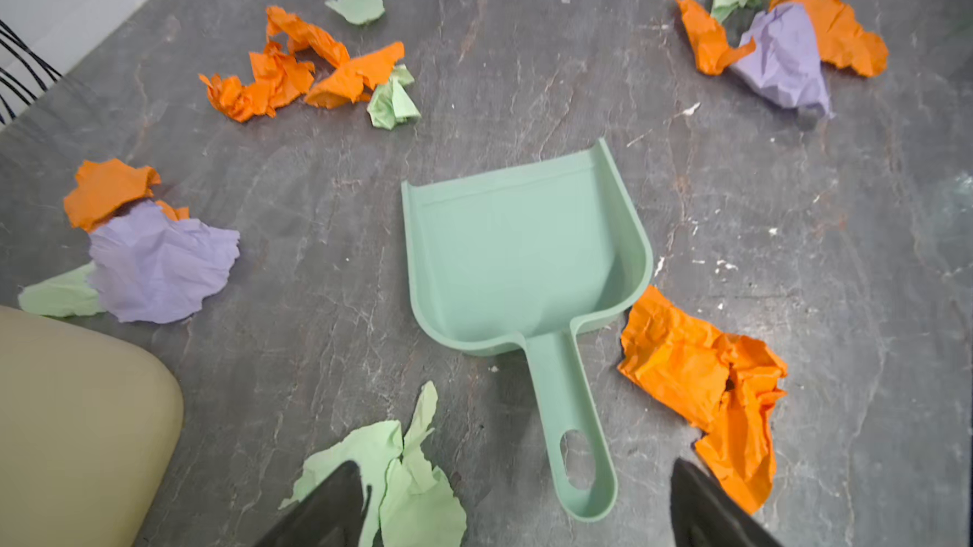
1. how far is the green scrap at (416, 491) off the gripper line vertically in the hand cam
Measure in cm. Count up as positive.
-9.7
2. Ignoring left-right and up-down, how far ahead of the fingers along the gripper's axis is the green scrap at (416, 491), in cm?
6.2
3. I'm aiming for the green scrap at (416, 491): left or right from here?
left
